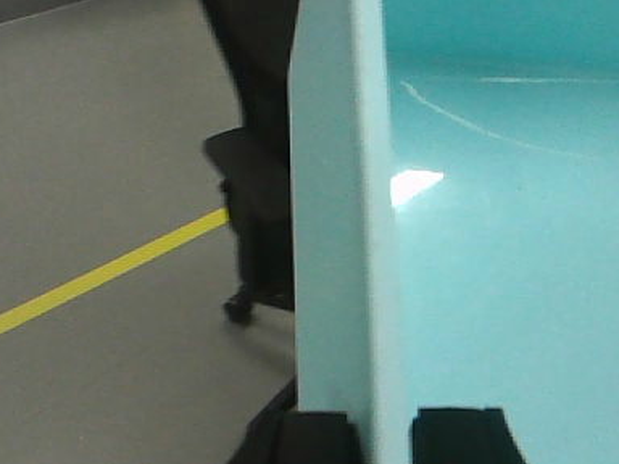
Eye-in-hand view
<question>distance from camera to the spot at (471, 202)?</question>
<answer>around 23.6cm</answer>
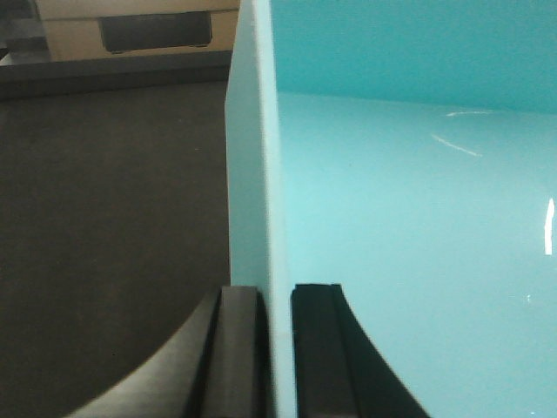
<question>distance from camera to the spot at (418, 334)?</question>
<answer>around 19.6cm</answer>
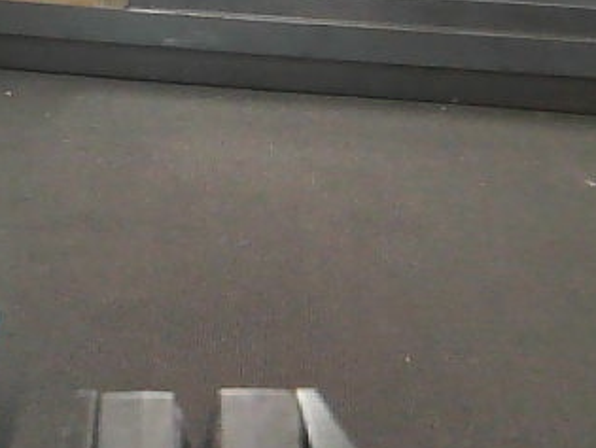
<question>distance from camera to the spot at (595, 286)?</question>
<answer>around 70.0cm</answer>
